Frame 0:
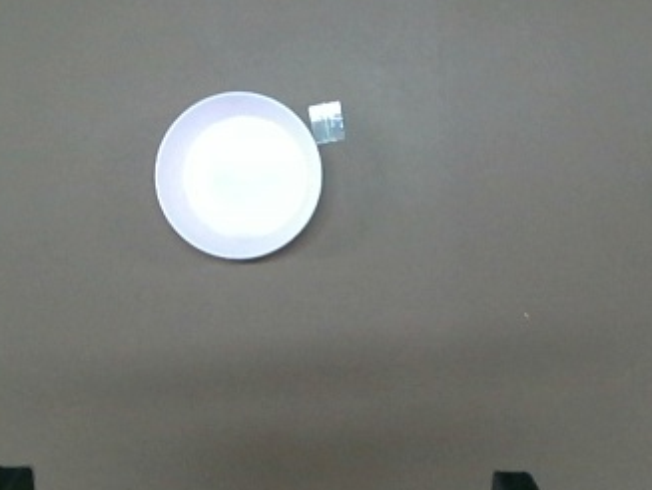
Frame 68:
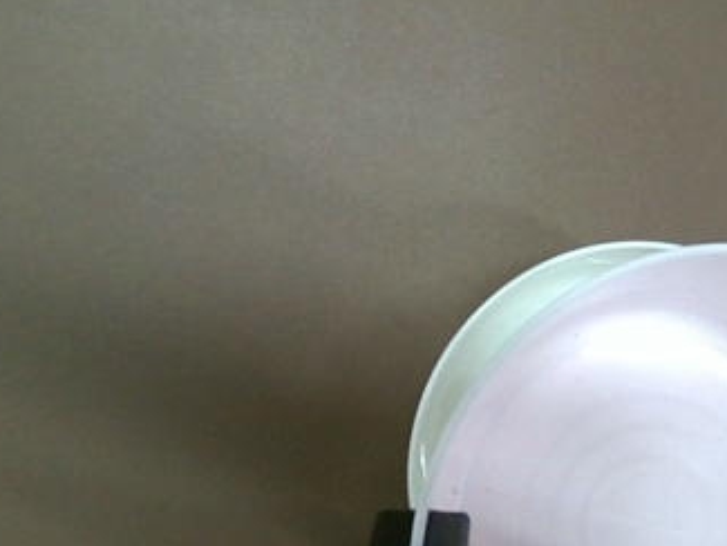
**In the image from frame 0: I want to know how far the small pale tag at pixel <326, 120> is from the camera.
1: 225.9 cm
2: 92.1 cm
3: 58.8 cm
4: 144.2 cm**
3: 58.8 cm

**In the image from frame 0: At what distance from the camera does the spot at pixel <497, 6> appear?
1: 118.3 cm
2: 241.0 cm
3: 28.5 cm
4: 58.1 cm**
4: 58.1 cm

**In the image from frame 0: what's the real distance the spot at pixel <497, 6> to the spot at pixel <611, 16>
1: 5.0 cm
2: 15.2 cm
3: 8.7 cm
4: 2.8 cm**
3: 8.7 cm

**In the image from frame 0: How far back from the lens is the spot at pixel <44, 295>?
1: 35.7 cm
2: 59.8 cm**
2: 59.8 cm

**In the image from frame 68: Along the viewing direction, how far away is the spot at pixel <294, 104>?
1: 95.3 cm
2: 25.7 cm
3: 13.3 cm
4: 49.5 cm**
2: 25.7 cm

